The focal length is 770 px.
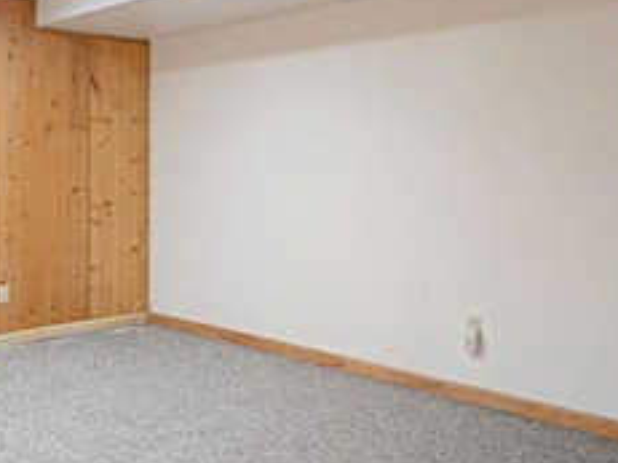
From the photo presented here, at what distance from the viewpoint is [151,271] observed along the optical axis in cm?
618

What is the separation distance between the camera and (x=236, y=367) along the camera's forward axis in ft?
15.8

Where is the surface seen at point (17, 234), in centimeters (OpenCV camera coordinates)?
(-203, 0, 538)

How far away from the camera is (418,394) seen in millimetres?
4292

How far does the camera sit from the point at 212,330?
5678 mm

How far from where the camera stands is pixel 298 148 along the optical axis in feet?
16.6

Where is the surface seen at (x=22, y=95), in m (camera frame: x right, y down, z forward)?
(-2.00, -0.97, 5.32)

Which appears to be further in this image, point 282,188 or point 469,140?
point 282,188

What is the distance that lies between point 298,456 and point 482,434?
88 cm

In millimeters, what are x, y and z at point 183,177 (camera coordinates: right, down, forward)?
(-962, -427, 5874)

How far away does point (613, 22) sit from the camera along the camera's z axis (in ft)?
11.5

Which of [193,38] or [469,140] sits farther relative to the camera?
[193,38]

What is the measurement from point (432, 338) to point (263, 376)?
3.37 ft

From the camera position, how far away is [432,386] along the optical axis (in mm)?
4332

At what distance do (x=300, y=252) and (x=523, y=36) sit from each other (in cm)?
202

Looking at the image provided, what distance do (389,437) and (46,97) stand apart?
137 inches

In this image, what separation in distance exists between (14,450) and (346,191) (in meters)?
2.35

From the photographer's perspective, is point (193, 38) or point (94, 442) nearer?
point (94, 442)

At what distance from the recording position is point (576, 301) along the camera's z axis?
374 cm

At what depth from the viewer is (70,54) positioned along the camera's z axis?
18.2 ft

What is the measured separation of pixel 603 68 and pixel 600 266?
0.93m
